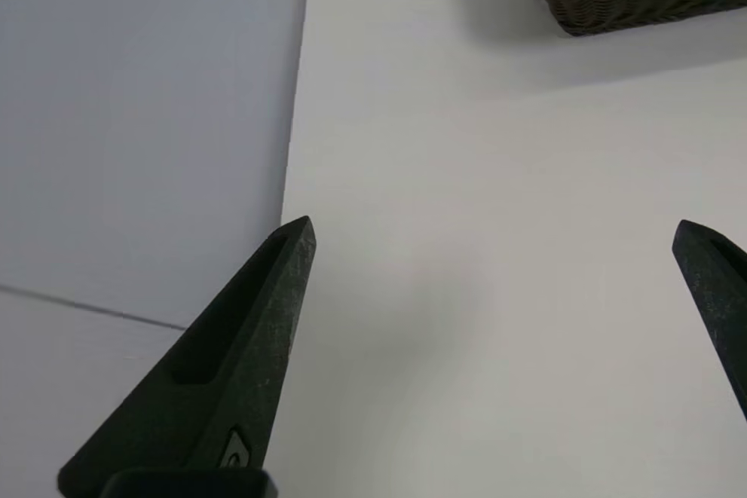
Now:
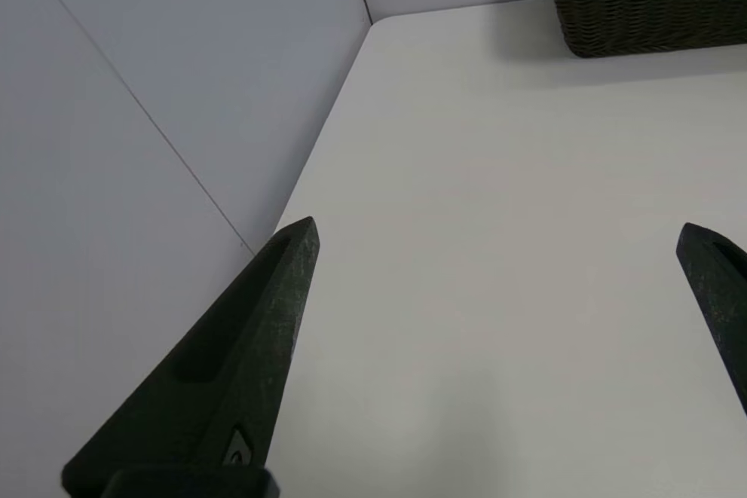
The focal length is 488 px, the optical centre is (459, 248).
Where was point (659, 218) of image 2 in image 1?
[668, 295]
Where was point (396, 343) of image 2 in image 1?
[418, 458]
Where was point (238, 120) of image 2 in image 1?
[199, 223]
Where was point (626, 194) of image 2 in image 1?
[632, 262]
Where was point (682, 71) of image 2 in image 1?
[695, 55]
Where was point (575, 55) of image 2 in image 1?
[567, 33]
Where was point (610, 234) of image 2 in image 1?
[616, 319]
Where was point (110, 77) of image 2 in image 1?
[53, 301]
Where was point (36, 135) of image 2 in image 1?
[10, 422]
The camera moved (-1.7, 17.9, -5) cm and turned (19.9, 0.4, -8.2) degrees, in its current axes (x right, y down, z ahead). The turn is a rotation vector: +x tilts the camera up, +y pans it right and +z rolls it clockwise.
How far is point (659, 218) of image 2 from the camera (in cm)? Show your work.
Same point in image 1: (668, 295)
Lens distortion: small
Without the rotation = (668, 295) rotated by (-19.9, -0.4, 8.2) degrees = (665, 513)
Parallax in y = 513 - 218 = 295 px
Pixels from centre = 513 - 248 = 265 px
Depth = (focal length × move down - pixels from centre × move ahead) / parallax = (488 × 17.9 - 265 × (-5)) / 295 = (8735.2 - (-1325)) / 295 = 10060.2 / 295 = 34.1 cm
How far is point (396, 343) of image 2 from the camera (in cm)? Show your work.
Same point in image 1: (418, 458)
Lens distortion: small
Without the rotation = (418, 458) rotated by (-19.9, -0.4, 8.2) degrees = (352, 694)
Parallax in y = 694 - 343 = 351 px
Pixels from centre = 694 - 248 = 446 px
Depth = (focal length × move down - pixels from centre × move ahead) / parallax = (488 × 17.9 - 446 × (-5)) / 351 = (8735.2 - (-2230)) / 351 = 10965.2 / 351 = 31.2 cm
